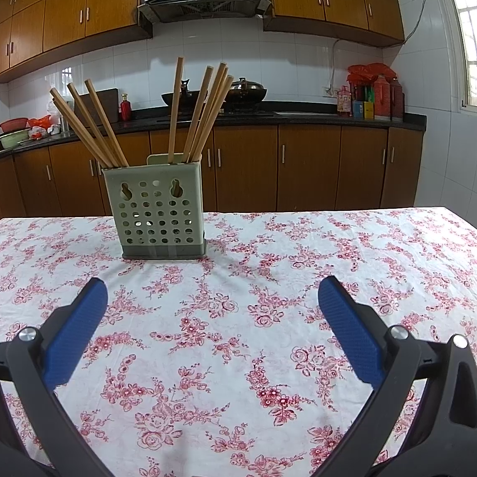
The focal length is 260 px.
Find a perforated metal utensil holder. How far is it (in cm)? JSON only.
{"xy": [155, 199], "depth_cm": 33.0}
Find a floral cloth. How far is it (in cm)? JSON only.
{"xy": [213, 367], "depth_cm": 19.8}
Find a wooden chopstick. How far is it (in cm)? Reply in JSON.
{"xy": [118, 152], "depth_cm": 29.9}
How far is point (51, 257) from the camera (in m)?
0.37
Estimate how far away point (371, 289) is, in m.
0.27
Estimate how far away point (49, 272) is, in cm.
32.9
